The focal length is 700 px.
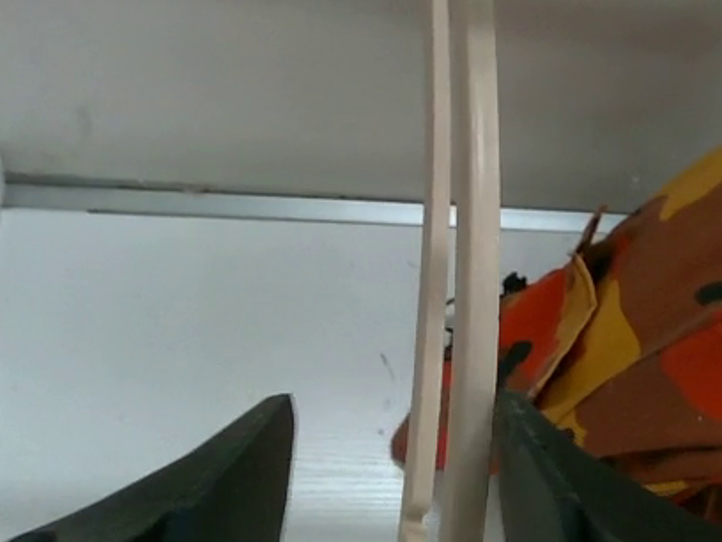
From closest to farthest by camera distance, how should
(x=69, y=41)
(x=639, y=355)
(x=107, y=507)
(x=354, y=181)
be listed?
1. (x=107, y=507)
2. (x=639, y=355)
3. (x=69, y=41)
4. (x=354, y=181)

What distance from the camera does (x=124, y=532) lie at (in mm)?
76

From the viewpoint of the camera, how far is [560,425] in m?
0.30

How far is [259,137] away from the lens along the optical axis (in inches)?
21.67

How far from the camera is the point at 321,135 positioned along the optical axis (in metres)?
0.55

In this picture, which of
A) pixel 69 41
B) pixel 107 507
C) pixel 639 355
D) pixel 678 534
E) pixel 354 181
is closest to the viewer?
pixel 678 534

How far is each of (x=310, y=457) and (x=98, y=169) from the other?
0.957ft

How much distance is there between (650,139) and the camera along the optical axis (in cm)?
54.4

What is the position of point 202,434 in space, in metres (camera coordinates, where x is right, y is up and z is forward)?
(-0.106, -0.111, 0.475)

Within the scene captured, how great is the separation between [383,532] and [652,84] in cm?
36.6

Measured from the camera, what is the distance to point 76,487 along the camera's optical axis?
1.490 ft

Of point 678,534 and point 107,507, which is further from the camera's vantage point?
point 107,507

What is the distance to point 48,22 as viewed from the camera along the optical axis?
1.520 feet

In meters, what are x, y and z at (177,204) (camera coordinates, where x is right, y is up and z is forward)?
(-0.145, 0.052, 0.577)

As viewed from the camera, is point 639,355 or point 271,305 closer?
point 639,355

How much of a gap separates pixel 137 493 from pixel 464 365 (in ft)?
0.22

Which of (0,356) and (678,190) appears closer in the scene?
(678,190)

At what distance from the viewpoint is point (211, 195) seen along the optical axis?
584 millimetres

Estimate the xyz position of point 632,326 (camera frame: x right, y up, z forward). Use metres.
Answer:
(0.129, -0.026, 0.321)

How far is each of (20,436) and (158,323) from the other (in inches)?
4.53

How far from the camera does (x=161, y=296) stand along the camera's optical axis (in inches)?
20.73

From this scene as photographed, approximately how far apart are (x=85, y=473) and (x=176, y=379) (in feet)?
0.27

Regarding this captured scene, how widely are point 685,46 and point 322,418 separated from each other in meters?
0.35
